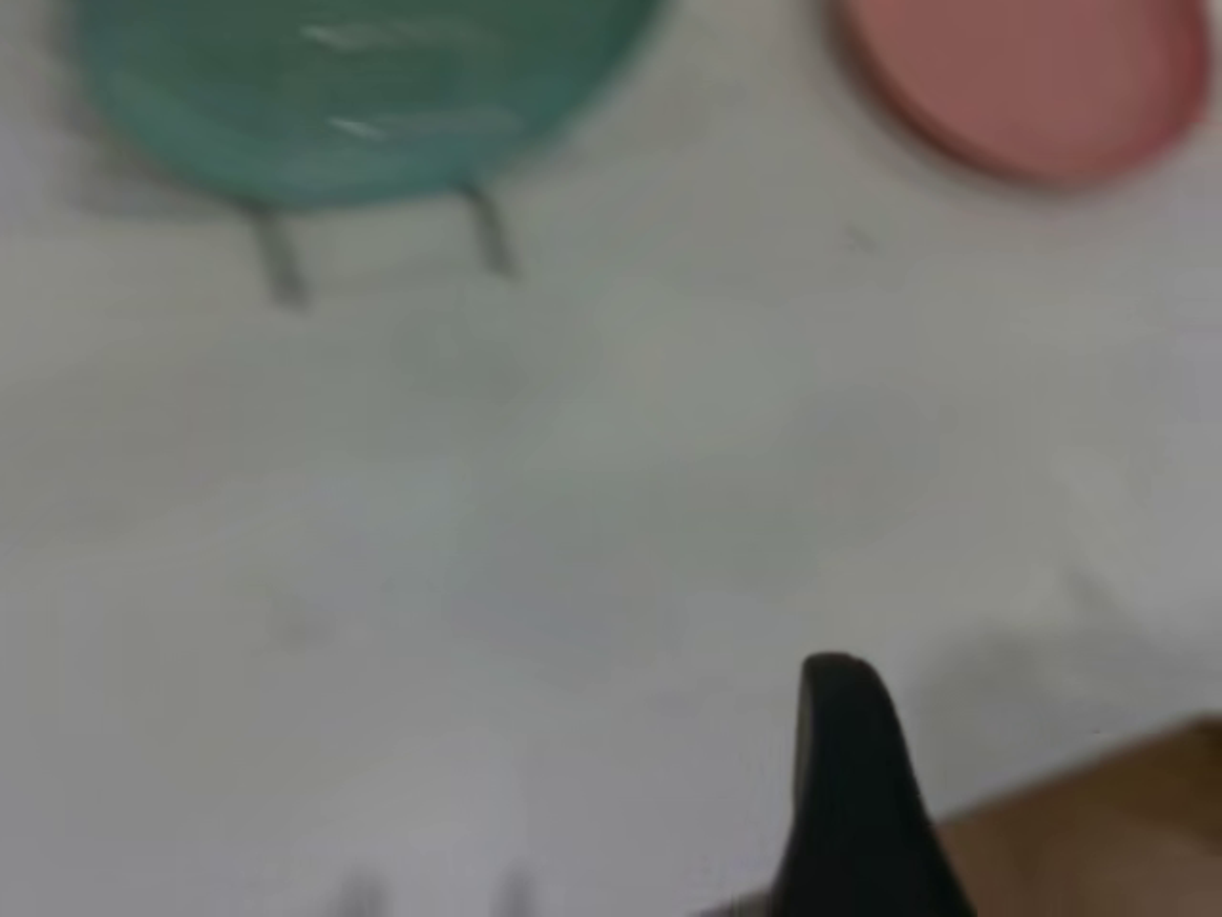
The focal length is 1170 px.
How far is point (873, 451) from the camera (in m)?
0.487
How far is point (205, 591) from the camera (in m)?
0.404
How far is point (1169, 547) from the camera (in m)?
0.504
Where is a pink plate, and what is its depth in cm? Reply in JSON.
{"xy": [1041, 90], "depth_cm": 57.1}
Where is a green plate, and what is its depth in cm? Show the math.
Pixel: (287, 104)
Edge pixels: (98, 103), (583, 103)
Span in the image = 583 - 98 = 485 px
Physical span ~ 17.3 cm
Distance from the camera = focal length * physical span / span in the image = 1170 * 17.3 / 485 = 41.7 cm
